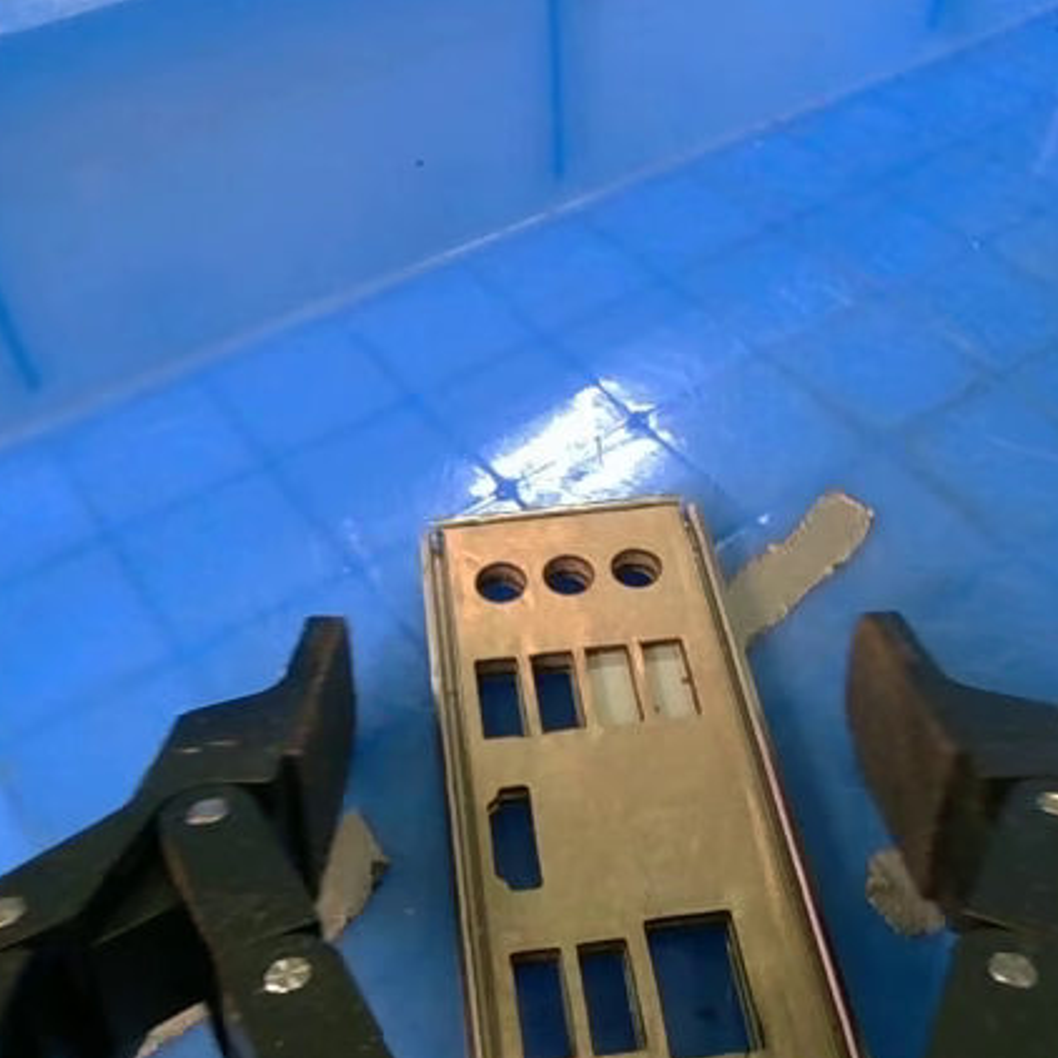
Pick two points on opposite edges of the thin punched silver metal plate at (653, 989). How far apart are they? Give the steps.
Physical size: about 5.1 cm
Opposite edges: (455, 844), (787, 811)
Size in pixels = sqrt((787 - 455)^2 + (844 - 811)^2) = 334 px
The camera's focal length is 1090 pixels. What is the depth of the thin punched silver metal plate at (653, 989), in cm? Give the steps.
Distance = focal length * physical size / size in pixels = 1090 * 5.1 / 334 = 16.6 cm
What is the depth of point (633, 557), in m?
0.20
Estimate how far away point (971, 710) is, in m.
0.14
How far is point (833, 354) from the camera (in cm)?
24.7
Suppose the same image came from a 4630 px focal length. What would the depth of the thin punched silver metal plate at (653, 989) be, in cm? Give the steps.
Distance = focal length * physical size / size in pixels = 4630 * 5.1 / 334 = 70.7 cm
